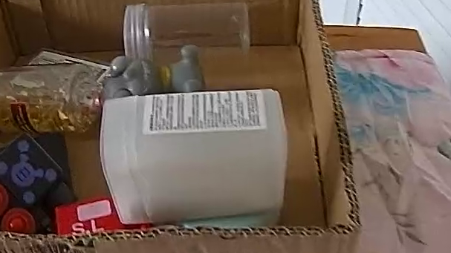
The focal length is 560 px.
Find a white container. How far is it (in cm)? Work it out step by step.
Pixel: (191, 156)
Opposite edges: (101, 157), (286, 156)
Apparent size = √((286 - 101)² + (157 - 156)²) = 185 px
Real size ≈ 8.5 cm
Distance = focal length · real size / apparent size = 560 · 8.5 / 185 = 25.7 cm
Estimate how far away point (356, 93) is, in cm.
41.8
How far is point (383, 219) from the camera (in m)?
0.333
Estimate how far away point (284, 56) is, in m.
0.433
